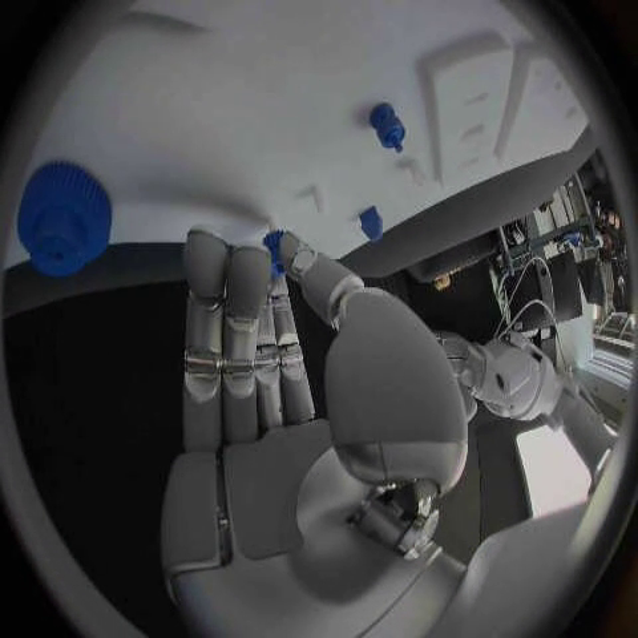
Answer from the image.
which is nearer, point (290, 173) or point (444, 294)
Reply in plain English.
point (290, 173)
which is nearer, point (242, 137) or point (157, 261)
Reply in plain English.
point (242, 137)
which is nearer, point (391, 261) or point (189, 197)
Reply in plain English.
point (189, 197)
